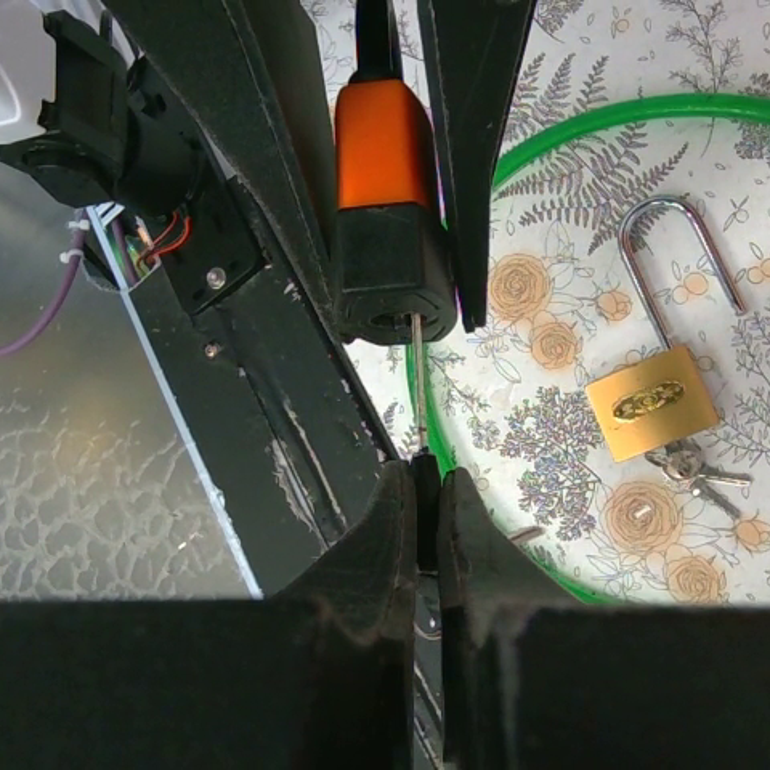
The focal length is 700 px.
[request] Toward the brass padlock: must the orange-and-black lock cylinder shift left or right in the frame?
[reply] right
[request] From where the camera sits, is the orange-and-black lock cylinder closer or farther than the brass padlock?
[reply] closer
[request] which way does the brass padlock move in the image to get to the orange-and-black lock cylinder, up or down?
[reply] up
[request] Is the orange-and-black lock cylinder narrow enough to fit in a gripper that opens to 0.03 m?
[reply] yes
